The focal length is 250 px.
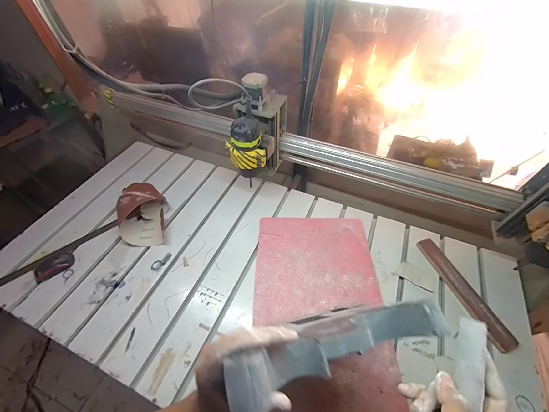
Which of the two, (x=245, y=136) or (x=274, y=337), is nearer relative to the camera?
(x=274, y=337)

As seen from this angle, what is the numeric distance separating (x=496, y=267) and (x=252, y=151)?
769 millimetres

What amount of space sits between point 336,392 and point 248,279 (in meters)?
0.328

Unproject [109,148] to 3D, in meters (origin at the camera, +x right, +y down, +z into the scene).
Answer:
(-0.663, -0.232, 0.999)

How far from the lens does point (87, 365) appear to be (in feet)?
4.007

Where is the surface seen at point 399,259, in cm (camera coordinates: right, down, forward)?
(36.5, 15.5, 72.8)

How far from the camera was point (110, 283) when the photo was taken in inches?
27.21

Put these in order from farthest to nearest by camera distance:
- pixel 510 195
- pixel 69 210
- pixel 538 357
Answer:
1. pixel 538 357
2. pixel 69 210
3. pixel 510 195

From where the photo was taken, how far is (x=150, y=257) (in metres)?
0.740

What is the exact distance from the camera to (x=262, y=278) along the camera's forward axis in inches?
27.27

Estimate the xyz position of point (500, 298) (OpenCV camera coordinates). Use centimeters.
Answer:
(62.3, 25.6, 68.4)

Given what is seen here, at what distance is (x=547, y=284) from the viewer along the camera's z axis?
613 millimetres

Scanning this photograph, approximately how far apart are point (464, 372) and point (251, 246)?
587 millimetres

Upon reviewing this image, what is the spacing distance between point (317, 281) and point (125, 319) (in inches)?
20.07

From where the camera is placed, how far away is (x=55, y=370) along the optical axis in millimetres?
1224

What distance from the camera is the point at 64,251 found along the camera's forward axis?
0.757 metres

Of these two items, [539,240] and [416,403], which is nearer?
[416,403]

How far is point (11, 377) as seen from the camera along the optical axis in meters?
1.199

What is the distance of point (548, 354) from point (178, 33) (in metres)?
2.606

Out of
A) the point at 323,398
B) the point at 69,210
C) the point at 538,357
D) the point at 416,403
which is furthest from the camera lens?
the point at 538,357

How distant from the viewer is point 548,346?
1247mm

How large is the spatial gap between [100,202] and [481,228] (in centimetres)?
133.2

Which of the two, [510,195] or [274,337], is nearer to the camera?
[274,337]
